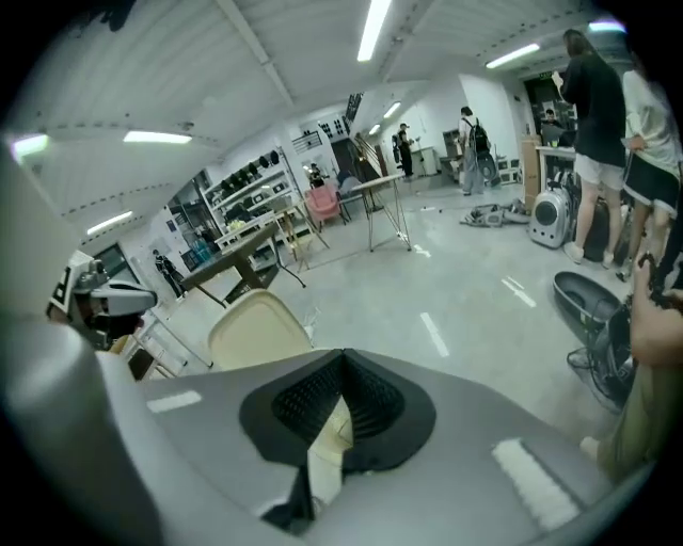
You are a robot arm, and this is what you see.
Operator: Depth of the point at (x=449, y=155) from the viewer? Use a full sentence.
Robot: Seen from the camera, the point at (x=449, y=155) lies at a depth of 2.91 m.
Operator: Could you estimate how far the point at (x=367, y=269) is from the camera? Use a full sentence.
Robot: From where the picture was taken, the point at (x=367, y=269) is about 1.41 m away.
Operator: What's the camera depth reading for the point at (x=339, y=230)? Tell me briefly.
Robot: The depth at the point at (x=339, y=230) is 2.75 m.
Operator: What depth would a depth sensor at the camera report for the point at (x=224, y=185)? Use a full sentence.
Robot: The camera's distance to the point at (x=224, y=185) comes out to 2.68 m.
Operator: Is the separation between the point at (x=237, y=260) and the camera under 1.7 m? Answer yes or no.
Robot: yes
Operator: Work out how far the point at (x=427, y=170) is from the camera's viewpoint. Use a full sentence.
Robot: Relative to the camera, the point at (x=427, y=170) sits at a depth of 3.67 m.
